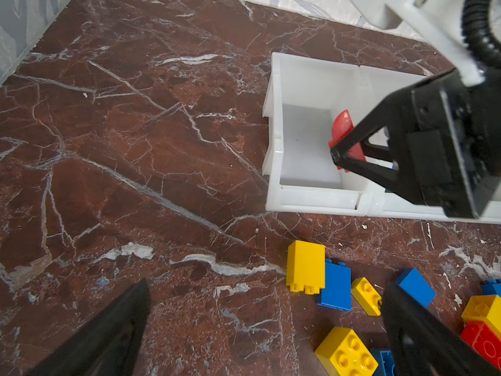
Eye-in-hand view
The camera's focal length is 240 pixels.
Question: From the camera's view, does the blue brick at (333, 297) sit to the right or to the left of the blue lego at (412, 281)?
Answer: Left.

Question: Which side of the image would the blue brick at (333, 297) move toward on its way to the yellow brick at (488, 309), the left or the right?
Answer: Right.

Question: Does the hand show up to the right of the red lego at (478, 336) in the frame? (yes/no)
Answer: No.

